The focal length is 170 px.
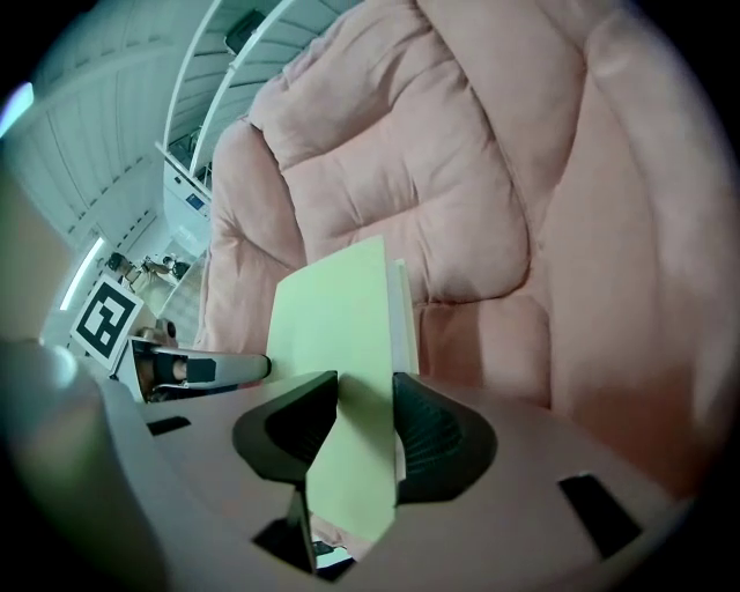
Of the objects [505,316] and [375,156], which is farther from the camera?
[375,156]

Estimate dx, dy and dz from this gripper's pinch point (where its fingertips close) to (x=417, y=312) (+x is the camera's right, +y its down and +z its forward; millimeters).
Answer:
(85, -18, 157)

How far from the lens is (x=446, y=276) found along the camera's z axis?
0.20 m

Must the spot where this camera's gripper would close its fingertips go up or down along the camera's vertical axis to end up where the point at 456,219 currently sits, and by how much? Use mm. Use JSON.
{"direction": "up", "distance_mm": 133}

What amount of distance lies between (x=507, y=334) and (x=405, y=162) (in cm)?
23.8

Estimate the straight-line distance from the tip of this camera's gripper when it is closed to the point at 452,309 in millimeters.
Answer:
166

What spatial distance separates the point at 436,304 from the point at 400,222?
131 mm

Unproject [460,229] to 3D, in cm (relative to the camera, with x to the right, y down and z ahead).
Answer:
(10.4, -6.8, 17.6)

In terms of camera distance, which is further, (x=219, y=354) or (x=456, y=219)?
(x=456, y=219)

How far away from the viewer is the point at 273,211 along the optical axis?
292mm

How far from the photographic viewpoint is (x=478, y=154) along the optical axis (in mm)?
134

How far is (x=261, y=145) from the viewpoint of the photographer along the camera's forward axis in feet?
0.85

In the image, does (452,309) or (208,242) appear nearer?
(452,309)

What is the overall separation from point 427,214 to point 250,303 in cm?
30.1

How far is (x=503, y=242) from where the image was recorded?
0.15 m

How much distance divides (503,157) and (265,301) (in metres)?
0.37

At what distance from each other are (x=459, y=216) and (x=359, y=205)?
0.15 m

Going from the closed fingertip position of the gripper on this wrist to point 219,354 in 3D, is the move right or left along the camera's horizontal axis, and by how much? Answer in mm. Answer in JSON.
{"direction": "left", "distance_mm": 124}

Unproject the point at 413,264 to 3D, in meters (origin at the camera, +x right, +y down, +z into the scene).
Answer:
(0.063, -0.036, 0.234)

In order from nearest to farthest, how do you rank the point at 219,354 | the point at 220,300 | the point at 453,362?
1. the point at 219,354
2. the point at 453,362
3. the point at 220,300

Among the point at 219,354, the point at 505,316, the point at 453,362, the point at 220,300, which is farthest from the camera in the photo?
the point at 220,300

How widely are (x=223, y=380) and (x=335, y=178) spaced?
30.0 centimetres

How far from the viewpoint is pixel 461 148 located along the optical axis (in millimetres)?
140

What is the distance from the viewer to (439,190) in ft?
0.59

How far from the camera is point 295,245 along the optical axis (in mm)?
318

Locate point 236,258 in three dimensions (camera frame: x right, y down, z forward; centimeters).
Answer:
(-23.8, -5.7, 27.0)

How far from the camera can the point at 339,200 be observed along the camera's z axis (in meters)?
0.26
